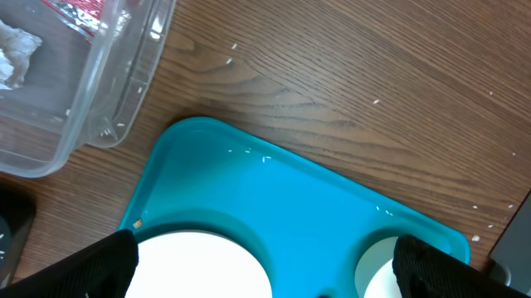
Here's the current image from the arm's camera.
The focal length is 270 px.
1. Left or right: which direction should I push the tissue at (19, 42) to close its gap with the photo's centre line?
right
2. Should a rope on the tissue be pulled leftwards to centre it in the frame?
no
